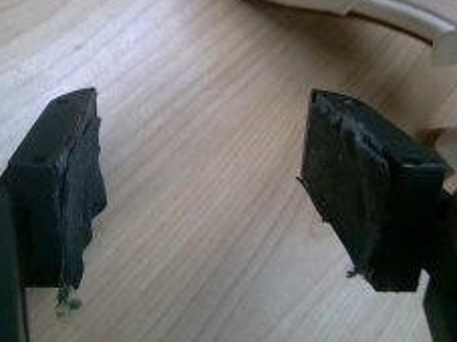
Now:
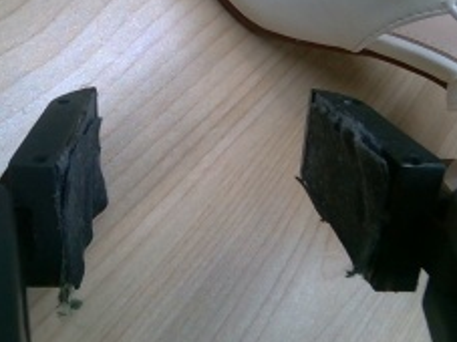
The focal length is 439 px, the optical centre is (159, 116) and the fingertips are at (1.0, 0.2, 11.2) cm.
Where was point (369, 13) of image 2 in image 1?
out of view
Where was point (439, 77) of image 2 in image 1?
[425, 35]
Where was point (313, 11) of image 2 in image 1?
out of view
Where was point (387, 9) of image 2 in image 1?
out of view
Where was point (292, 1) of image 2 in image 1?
out of view
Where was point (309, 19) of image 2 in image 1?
out of view
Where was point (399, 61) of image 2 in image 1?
[387, 22]
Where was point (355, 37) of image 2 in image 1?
out of view
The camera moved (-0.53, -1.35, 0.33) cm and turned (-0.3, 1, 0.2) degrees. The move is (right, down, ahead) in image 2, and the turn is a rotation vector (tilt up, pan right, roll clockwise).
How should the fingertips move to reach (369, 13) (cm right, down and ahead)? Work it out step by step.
Same point in image 1: out of view, so can't triangulate
Depth ~ 12.3 cm
Right of the camera = (x - centre x) * depth / focal length = (369 - 159) * 12.3 / 439 = 5.9 cm
Down from the camera = (y - centre y) * depth / focal length = (13 - 116) * 12.3 / 439 = -2.9 cm
Offset = (right, down, depth) - fingertips = (5.9, -2.9, 12.3) - (1.0, 0.2, 11.2) = (4.9, -3.1, 1.1) cm
Is that point where the fingertips would close? no
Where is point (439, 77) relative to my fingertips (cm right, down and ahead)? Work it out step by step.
Same point in image 1: (425, 35)
Lens distortion: small
With the camera's turn undone = (425, 35) rotated by (0.3, -1, -0.2) degrees = (415, 33)
Shift in y = 33 - 77 = -44 px
Pixels from centre = 33 - 116 = -83 px
Depth = (focal length * move down - pixels from centre * move ahead) / shift = (439 * (-1.35) - (-83) * 0.33) / (-44) = (-592.65 - (-27.39)) / (-44) = -565.26 / (-44) = 12.8 cm
Right of the camera = (x - centre x) * depth / focal length = (439 - 159) * 12.8 / 439 = 8.2 cm
Down from the camera = (y - centre y) * depth / focal length = (77 - 116) * 12.8 / 439 = -1.1 cm
Offset = (right, down, depth) - fingertips = (8.2, -1.1, 12.8) - (1.0, 0.2, 11.2) = (7.2, -1.3, 1.6) cm
Is that point where the fingertips would close? no
